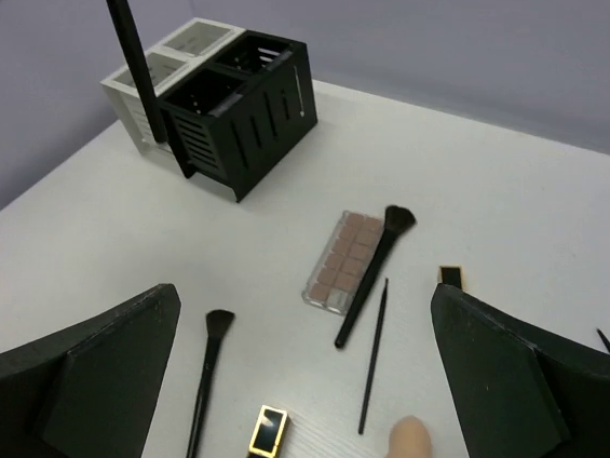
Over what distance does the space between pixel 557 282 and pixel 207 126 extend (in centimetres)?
40.3

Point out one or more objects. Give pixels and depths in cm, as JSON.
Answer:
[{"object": "black bin", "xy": [243, 106], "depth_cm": 49.8}]

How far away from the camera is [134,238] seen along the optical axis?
0.55 meters

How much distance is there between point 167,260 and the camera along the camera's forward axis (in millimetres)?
521

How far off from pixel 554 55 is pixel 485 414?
0.55 m

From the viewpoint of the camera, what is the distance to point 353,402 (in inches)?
15.11

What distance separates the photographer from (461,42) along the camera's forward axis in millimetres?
571

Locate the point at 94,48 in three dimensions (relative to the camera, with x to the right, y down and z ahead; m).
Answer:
(-0.347, -0.298, 0.695)

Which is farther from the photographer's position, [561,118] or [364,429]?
[561,118]

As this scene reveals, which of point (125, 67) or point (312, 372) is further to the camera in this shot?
point (125, 67)

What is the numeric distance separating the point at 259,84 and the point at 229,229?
0.591ft

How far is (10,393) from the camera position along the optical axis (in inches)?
2.62

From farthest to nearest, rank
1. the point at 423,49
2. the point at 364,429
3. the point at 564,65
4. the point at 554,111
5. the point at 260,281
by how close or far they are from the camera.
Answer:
1. the point at 423,49
2. the point at 554,111
3. the point at 564,65
4. the point at 260,281
5. the point at 364,429

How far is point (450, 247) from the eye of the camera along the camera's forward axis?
473mm

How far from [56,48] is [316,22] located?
0.41 meters

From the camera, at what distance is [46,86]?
2.158 ft

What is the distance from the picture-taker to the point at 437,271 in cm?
45.6

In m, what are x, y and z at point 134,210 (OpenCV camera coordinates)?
(-0.236, -0.026, 0.587)
